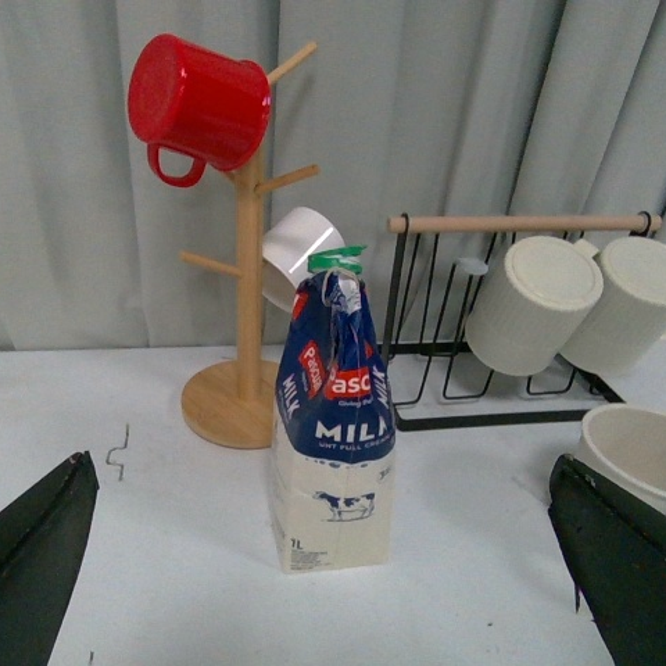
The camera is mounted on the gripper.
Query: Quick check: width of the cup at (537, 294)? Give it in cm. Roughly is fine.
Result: 8
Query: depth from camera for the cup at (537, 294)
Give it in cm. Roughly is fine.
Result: 41
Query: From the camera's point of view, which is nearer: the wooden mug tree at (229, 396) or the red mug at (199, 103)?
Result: red mug
